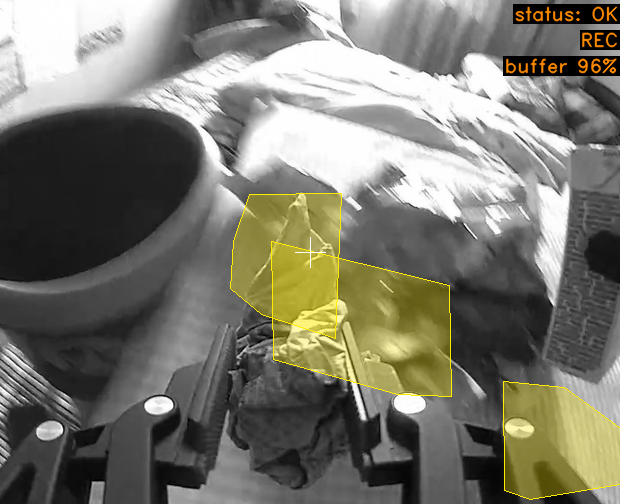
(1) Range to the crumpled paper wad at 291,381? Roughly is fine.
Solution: ~0.1 metres
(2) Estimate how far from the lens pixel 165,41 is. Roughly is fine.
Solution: ~2.2 metres
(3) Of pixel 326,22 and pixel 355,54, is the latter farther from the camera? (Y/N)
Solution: N
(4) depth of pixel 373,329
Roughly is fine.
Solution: ~0.2 metres
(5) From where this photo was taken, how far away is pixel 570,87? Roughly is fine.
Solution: ~1.7 metres
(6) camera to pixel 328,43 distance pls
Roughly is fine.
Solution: ~1.4 metres
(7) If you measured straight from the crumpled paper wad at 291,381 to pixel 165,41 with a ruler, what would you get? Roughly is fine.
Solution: ~2.8 metres
